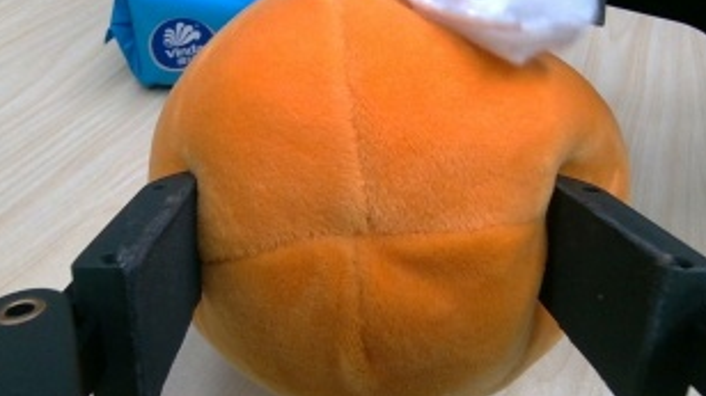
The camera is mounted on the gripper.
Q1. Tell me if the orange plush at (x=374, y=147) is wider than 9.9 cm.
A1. no

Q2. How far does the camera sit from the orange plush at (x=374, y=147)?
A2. 7.4 cm.

